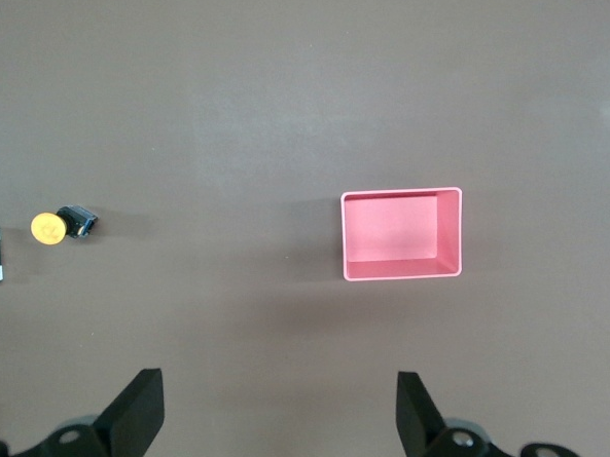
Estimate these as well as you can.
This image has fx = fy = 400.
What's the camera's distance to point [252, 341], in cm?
56.9

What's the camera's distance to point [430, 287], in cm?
55.6

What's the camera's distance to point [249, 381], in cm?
57.6

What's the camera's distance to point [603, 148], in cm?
53.0

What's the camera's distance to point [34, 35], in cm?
52.4

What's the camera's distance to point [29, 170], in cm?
54.6

